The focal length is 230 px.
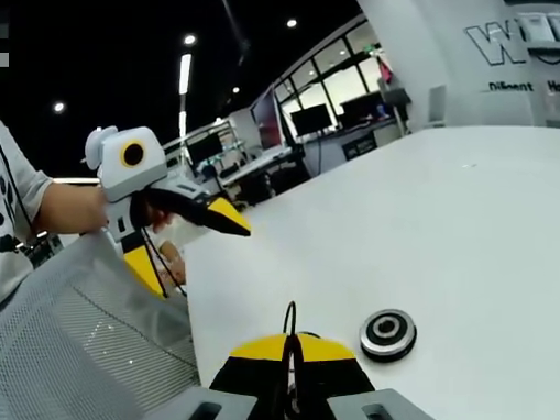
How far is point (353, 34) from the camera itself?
237.7 cm

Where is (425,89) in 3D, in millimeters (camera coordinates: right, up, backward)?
(1274, 1101, -1584)

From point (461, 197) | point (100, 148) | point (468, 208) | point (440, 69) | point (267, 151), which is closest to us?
point (100, 148)

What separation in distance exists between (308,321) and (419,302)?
105mm

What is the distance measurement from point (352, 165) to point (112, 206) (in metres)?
0.69

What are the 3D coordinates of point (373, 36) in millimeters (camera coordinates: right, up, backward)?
(1133, 2212, -2166)

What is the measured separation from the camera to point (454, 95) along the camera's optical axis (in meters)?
1.35

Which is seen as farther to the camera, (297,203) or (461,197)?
(297,203)

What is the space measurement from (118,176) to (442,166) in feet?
1.89

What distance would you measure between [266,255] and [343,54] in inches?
134.67

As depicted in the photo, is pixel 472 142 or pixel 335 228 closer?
pixel 335 228

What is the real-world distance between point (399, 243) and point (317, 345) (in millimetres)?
213

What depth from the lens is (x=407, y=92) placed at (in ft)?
5.74

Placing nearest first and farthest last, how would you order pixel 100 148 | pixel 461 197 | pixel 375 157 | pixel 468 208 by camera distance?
pixel 100 148
pixel 468 208
pixel 461 197
pixel 375 157

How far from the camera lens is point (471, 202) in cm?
25.5

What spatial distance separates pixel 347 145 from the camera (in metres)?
1.79

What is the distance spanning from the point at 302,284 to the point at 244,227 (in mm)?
107

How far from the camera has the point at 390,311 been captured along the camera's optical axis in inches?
5.98

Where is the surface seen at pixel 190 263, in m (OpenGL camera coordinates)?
(-0.190, -0.112, -0.462)

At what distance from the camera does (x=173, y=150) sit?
387.8cm

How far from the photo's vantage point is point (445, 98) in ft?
4.71

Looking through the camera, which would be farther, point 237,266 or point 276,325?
point 237,266

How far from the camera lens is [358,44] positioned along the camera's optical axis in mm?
2427
